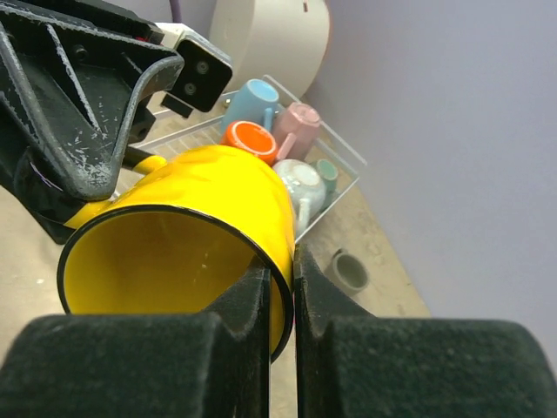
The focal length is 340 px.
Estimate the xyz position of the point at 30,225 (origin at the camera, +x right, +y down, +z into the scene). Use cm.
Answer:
(-30.9, 1.4, 41.1)

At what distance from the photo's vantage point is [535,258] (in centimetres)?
51.5

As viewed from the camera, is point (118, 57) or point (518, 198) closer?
point (118, 57)

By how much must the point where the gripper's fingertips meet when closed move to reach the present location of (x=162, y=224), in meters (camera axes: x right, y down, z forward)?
(-0.061, -0.010, 0.023)

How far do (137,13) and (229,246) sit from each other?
76.9 centimetres

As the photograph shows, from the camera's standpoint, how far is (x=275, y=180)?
0.170 m

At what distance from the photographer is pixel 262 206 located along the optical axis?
0.134 meters

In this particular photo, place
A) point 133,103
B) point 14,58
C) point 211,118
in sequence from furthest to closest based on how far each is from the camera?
point 211,118, point 133,103, point 14,58

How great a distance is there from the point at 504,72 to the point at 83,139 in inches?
25.48

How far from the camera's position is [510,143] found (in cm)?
54.7

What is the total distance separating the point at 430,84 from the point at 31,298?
72.1 centimetres

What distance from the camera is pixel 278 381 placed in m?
0.433

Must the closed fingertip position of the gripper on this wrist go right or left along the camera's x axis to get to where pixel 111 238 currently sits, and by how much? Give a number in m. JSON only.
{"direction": "left", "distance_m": 0.071}

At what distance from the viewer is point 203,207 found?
0.362 ft

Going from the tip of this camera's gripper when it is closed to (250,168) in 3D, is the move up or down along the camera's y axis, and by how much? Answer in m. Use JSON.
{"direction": "up", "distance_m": 0.036}

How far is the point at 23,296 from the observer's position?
362 millimetres

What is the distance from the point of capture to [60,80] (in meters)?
0.137

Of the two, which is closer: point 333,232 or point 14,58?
point 14,58

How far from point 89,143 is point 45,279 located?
0.336 meters

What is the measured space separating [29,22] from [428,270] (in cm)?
67.4

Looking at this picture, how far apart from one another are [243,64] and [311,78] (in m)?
0.152

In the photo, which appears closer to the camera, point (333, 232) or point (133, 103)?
point (133, 103)

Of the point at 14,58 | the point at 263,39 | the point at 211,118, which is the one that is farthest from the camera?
the point at 211,118

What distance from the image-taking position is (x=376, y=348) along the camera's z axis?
3.3cm

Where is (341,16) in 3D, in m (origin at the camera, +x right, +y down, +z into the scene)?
(0.146, -0.501, 0.864)

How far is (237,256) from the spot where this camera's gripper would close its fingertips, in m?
0.050

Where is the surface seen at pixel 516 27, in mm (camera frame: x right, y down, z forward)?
(375, -300, 545)
